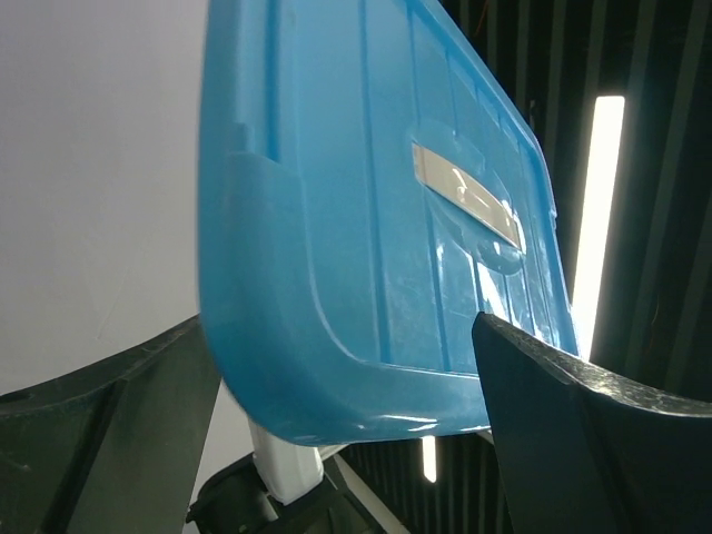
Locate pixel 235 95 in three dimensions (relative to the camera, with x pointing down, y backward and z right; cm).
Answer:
(-5.2, -12.9, -3.6)

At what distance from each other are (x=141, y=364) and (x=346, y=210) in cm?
9.7

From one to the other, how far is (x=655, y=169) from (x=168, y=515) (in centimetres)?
202.1

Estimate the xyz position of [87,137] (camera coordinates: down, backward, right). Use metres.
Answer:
(-0.170, -0.556, -0.347)

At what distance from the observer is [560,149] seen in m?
1.95

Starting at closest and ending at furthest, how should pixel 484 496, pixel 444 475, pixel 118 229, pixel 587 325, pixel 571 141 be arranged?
1. pixel 118 229
2. pixel 571 141
3. pixel 587 325
4. pixel 484 496
5. pixel 444 475

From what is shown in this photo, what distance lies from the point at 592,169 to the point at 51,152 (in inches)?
73.37

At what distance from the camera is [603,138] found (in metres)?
1.71

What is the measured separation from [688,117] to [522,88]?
0.69m

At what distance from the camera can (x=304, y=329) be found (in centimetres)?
11.8

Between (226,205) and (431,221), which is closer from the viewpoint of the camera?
(226,205)

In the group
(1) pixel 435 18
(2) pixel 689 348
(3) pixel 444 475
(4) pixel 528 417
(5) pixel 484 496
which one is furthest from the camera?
(3) pixel 444 475

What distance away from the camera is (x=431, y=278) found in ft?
0.67

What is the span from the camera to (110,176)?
1.917 feet

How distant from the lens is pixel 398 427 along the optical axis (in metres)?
0.14

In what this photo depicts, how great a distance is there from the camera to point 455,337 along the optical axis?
0.674ft

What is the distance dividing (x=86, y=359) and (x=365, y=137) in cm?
62.5

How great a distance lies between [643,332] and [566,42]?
4.162 feet

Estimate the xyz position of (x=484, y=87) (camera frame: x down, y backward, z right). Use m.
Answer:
(-0.135, -0.321, 0.095)

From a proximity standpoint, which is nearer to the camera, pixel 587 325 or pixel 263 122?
pixel 263 122

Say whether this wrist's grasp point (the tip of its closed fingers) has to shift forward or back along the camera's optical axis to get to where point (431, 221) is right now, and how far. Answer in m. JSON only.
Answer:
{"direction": "forward", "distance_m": 0.068}

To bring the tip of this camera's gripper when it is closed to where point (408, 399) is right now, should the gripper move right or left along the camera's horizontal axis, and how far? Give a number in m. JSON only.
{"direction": "right", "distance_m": 0.020}

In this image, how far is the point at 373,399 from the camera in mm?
131

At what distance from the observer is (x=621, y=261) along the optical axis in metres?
1.89

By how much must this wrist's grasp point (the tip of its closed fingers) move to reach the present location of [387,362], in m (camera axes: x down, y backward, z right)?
(0.018, -0.012, 0.014)

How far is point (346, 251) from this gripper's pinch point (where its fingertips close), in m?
0.03

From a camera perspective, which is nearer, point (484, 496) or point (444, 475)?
point (484, 496)
